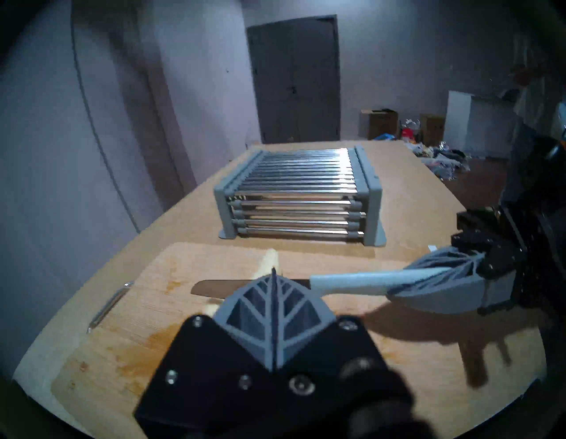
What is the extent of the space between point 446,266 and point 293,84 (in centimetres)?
432.8

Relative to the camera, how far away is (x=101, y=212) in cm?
114.9

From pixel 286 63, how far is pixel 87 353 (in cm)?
444.9

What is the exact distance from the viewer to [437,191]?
411 millimetres

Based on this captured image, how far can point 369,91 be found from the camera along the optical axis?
11.318 ft

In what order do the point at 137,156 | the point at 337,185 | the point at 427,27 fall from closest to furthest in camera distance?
the point at 337,185
the point at 137,156
the point at 427,27

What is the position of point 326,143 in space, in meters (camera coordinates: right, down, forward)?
(0.196, -0.295, 0.836)

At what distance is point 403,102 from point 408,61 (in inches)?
26.57

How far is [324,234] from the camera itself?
0.313 metres

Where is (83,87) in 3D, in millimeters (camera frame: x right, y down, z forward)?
(-1251, -841, 1085)

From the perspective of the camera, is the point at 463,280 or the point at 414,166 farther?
the point at 414,166

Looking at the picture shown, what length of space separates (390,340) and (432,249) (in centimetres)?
17.0

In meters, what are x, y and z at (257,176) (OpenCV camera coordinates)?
(-0.033, -0.069, 0.354)

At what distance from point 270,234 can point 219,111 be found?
8.198 feet

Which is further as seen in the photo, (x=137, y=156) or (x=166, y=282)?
(x=137, y=156)

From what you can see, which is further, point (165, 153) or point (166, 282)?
point (165, 153)

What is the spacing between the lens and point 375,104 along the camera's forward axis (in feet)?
11.548

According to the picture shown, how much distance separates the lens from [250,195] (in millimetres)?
304

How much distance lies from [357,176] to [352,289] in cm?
20.0

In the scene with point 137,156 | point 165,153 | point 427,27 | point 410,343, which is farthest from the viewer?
point 427,27

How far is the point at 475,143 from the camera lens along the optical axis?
8.591 ft

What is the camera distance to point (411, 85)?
3188 mm

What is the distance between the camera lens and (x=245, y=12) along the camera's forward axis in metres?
3.250
